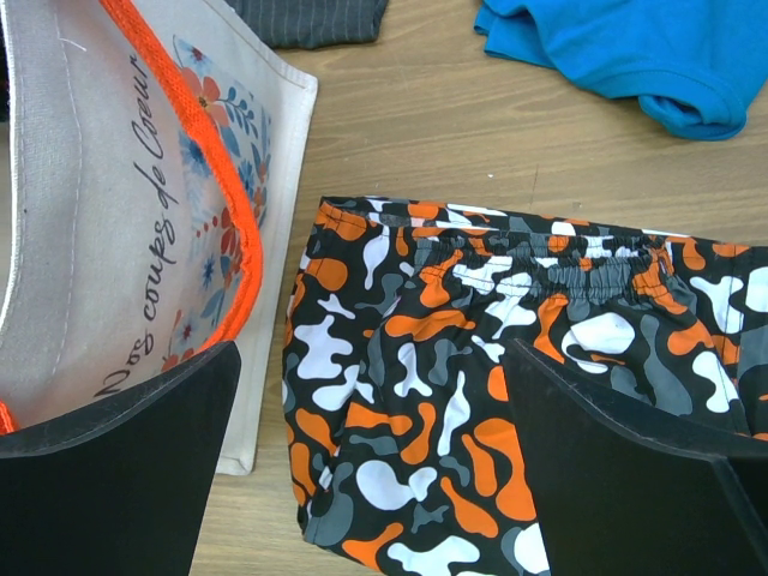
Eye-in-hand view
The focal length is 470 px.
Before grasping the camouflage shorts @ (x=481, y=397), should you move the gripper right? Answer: Yep.
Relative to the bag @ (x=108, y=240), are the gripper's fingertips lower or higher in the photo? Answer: Lower.
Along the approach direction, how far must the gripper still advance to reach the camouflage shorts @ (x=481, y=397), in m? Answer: 0.062 m.
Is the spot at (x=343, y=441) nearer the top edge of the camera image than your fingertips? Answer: Nope.
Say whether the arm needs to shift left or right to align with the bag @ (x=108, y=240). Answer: Left.
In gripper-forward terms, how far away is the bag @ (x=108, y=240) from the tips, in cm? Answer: 5.7 cm.
